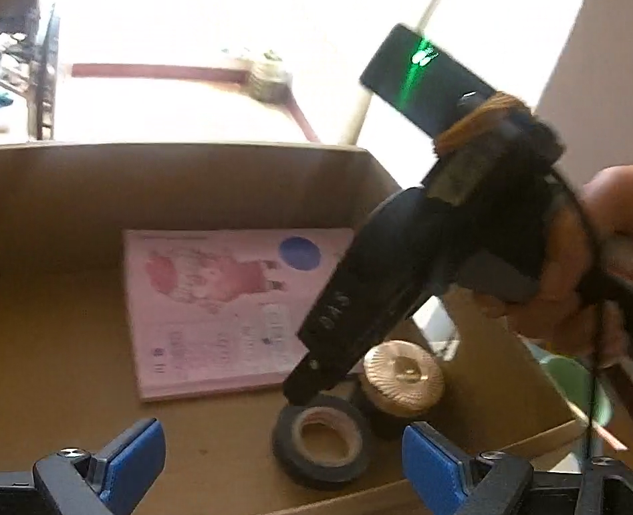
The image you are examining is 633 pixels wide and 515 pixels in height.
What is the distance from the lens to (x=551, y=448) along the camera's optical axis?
8.45 inches

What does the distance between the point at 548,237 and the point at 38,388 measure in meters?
0.290

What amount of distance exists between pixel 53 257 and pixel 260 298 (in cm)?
15.9

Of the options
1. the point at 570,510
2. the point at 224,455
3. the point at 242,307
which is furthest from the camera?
the point at 242,307

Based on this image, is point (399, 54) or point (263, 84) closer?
point (399, 54)

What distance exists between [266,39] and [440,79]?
6.801 ft

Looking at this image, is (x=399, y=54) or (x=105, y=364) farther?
(x=105, y=364)

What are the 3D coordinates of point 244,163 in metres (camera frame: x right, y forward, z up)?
(-0.052, 0.363, 0.070)

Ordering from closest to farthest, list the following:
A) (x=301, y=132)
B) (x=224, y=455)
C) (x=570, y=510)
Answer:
1. (x=570, y=510)
2. (x=224, y=455)
3. (x=301, y=132)

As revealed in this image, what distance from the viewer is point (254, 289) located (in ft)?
1.160

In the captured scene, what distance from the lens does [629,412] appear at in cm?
120.0

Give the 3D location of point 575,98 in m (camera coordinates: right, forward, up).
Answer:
(0.395, 0.665, 0.249)

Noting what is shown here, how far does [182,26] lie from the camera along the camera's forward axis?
1.896 m

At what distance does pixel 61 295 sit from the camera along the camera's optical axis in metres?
0.331

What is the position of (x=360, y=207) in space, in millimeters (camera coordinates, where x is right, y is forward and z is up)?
(37, 424, 42)

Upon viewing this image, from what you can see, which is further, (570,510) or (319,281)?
(319,281)

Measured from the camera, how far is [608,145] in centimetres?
71.0

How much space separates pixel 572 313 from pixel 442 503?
0.358 feet

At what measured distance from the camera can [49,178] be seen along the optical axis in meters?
0.304

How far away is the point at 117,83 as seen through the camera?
74.82 inches

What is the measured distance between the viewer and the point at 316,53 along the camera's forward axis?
179.4 centimetres

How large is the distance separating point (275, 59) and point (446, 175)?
6.572 ft

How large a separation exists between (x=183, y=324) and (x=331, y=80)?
5.078ft
